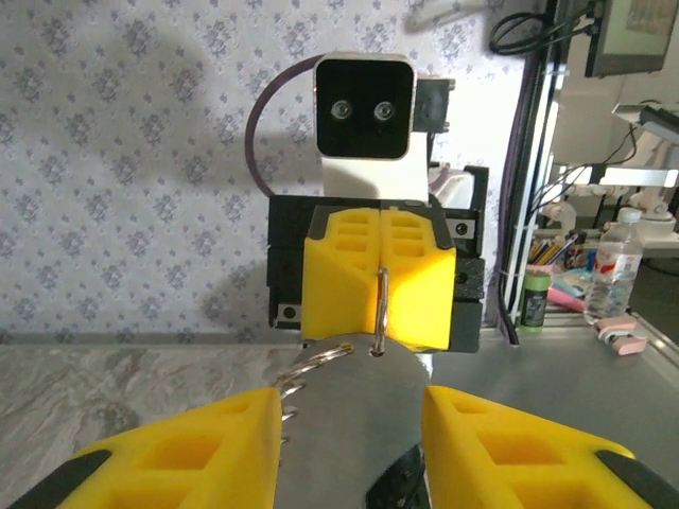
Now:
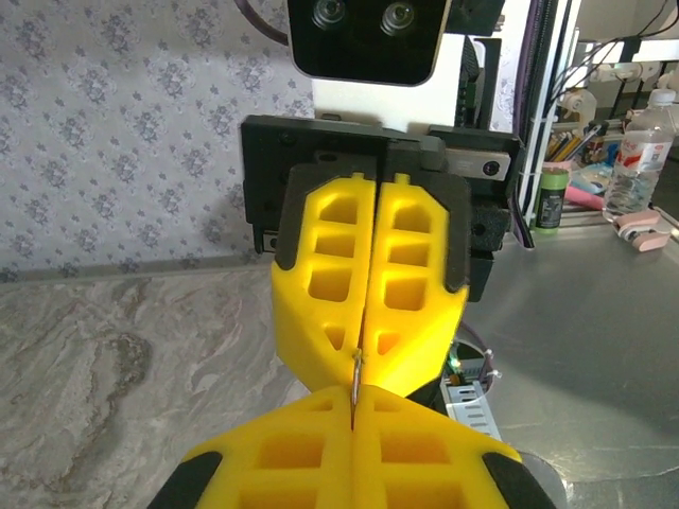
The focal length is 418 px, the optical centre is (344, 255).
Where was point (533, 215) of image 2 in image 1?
[517, 314]
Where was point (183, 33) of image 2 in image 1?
[210, 132]
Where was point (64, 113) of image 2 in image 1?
[92, 191]
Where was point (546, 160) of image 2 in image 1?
[529, 263]
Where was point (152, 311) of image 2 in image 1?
[143, 382]
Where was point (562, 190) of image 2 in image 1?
[545, 291]
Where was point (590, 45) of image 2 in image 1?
[563, 167]
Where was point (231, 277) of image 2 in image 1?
[225, 354]
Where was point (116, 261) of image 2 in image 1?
[113, 330]
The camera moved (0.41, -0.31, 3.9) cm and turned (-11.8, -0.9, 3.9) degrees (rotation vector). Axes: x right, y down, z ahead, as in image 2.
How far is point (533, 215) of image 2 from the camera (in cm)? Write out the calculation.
In image 1: (517, 314)
Lens distortion: small
With the camera's turn undone = (517, 314) rotated by (11.8, 0.9, -3.9) degrees = (525, 216)
Parallax in x = 525 - 533 = -8 px, too small to triangulate
Depth by eye ≈ 73.3 cm
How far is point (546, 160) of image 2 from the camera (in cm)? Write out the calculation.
In image 1: (529, 263)
Lens distortion: small
With the camera's turn undone = (529, 263) rotated by (11.8, 0.9, -3.9) degrees = (538, 162)
Parallax in x = 538 - 546 = -8 px, too small to triangulate
Depth by eye ≈ 71.7 cm
